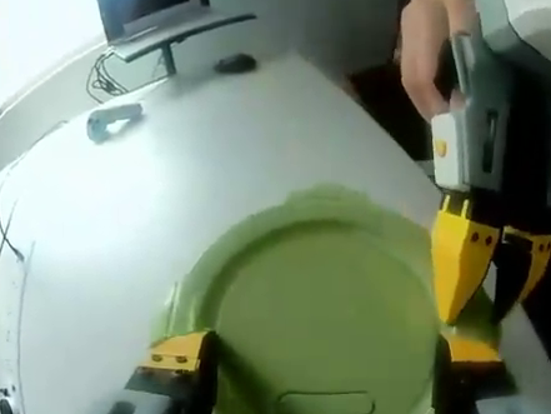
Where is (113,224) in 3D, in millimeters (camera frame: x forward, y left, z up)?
(283, 203, -17)

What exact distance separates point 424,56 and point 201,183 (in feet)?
0.865

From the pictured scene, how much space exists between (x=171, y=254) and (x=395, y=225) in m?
0.204

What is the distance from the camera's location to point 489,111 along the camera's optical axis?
0.249 ft

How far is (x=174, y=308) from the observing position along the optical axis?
0.137 m

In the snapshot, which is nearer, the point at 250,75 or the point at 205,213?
the point at 205,213

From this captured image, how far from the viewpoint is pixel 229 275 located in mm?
145

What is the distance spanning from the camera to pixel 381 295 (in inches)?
5.04

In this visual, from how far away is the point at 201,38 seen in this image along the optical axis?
856 mm

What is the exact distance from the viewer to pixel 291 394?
0.336ft

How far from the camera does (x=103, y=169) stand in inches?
14.43

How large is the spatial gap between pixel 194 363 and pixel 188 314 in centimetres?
4.8

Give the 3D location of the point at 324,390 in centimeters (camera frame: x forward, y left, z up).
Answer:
(10.1, -2.0, -8.6)

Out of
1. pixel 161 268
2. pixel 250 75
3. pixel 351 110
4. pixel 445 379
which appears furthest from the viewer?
pixel 250 75

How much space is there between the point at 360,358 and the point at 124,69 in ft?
3.507

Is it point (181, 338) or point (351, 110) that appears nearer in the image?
point (181, 338)

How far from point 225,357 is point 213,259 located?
0.056 metres

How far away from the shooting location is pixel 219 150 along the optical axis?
34.5cm

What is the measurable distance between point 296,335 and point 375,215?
0.086 metres

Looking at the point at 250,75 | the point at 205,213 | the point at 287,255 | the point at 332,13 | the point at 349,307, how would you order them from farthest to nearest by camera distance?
the point at 332,13, the point at 250,75, the point at 205,213, the point at 287,255, the point at 349,307

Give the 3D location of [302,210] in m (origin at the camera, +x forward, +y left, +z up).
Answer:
(0.163, -0.017, -0.002)

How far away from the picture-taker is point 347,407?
0.308 ft

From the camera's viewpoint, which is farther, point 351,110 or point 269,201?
point 351,110
